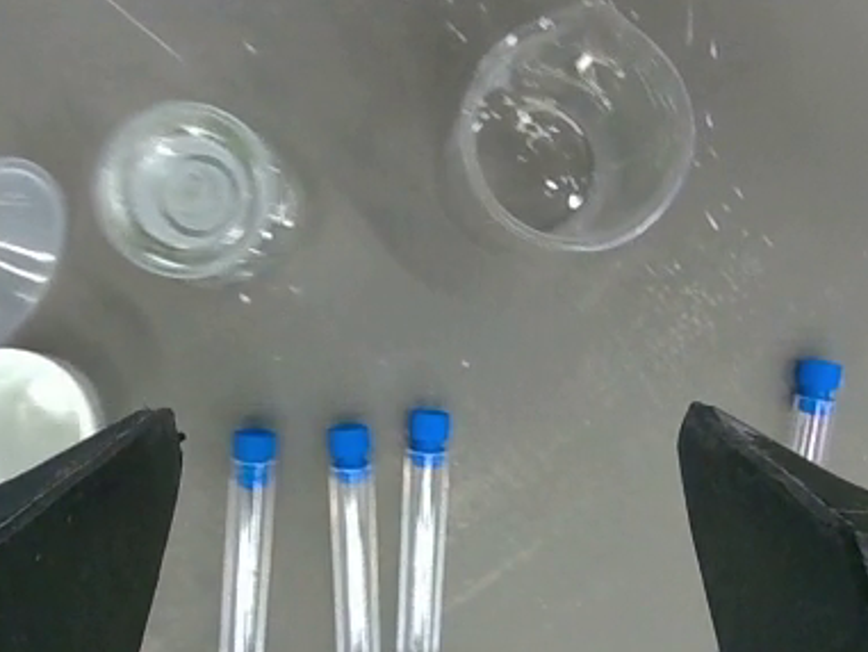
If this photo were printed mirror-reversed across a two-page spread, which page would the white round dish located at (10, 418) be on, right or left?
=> right
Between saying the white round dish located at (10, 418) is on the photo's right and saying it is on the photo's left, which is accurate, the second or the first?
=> the second
